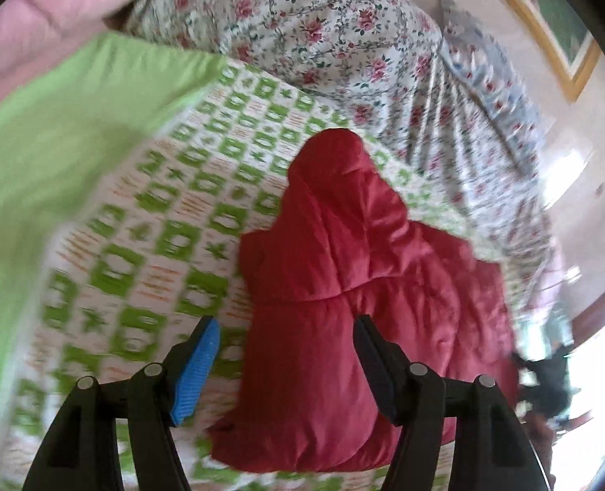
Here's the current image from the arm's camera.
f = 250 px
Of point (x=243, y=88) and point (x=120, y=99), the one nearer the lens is point (x=120, y=99).
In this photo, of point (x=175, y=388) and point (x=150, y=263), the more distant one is point (x=150, y=263).
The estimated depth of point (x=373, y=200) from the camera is 23 cm.
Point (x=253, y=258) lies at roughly 22 cm from the camera.
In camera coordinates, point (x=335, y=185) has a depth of 22 cm.
